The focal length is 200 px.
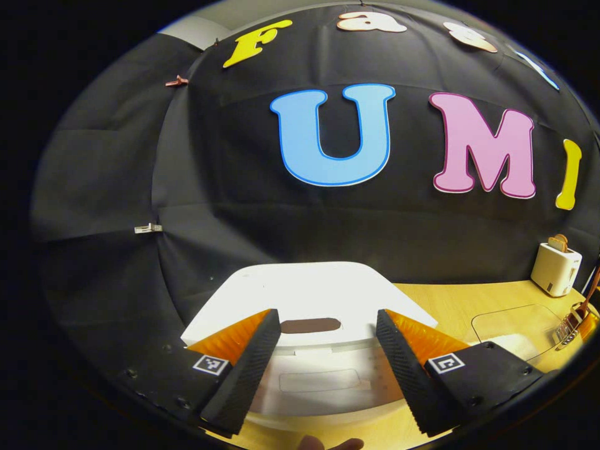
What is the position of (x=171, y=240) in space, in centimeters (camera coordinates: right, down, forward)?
(-47.2, 6.0, 62.1)

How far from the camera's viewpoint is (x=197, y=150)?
614mm

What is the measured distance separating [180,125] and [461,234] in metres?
1.053

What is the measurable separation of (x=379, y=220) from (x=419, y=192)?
13.4 cm

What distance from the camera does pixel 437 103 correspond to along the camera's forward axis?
1.012 feet

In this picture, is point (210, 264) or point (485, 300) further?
point (210, 264)

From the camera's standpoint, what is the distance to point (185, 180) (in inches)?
25.31

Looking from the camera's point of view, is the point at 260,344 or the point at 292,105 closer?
the point at 260,344

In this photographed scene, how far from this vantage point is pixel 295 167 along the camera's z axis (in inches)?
19.82

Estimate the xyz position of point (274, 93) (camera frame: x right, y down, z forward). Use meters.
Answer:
(-0.088, -0.425, 0.455)

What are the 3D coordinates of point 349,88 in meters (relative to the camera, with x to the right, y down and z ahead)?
(0.107, -0.393, 0.382)

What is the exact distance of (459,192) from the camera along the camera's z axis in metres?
0.375

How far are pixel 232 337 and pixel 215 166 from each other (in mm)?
632

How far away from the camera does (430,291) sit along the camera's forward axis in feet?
1.593

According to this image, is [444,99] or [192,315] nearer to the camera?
[444,99]

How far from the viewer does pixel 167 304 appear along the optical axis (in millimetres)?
560

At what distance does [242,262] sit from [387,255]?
488 mm

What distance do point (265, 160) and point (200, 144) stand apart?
0.982 ft

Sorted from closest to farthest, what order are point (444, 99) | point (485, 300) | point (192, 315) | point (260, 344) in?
point (260, 344), point (444, 99), point (485, 300), point (192, 315)

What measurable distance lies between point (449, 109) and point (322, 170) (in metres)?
0.383

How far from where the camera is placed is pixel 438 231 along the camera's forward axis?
1.438ft

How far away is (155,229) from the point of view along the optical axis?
576 mm

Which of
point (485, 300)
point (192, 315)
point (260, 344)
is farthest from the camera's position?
point (192, 315)
